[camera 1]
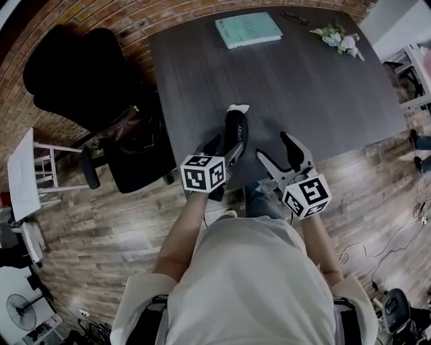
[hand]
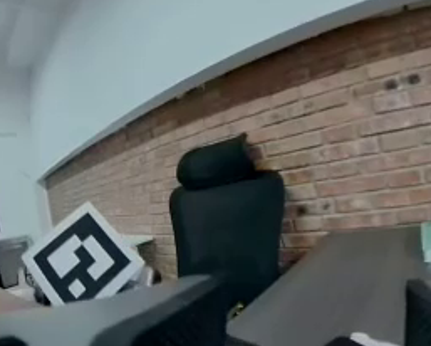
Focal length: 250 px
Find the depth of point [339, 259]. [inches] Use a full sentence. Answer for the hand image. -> The image puts point [339, 259] at a depth of 21.7 inches.
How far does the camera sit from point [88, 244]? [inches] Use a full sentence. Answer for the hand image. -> Measured from the camera, point [88, 244] is 7.0 inches away.
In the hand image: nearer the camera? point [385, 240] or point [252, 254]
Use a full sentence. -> Weighing point [385, 240] against point [252, 254] for camera distance, the nearer is point [385, 240].
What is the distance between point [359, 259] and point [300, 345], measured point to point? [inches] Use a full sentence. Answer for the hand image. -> Between point [359, 259] and point [300, 345], the distance is 11.5 inches.
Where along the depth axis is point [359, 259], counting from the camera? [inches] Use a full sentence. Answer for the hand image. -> Judging by eye, point [359, 259] is 20.1 inches from the camera.
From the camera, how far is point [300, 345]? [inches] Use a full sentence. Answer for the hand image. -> Point [300, 345] sits 12.5 inches from the camera.
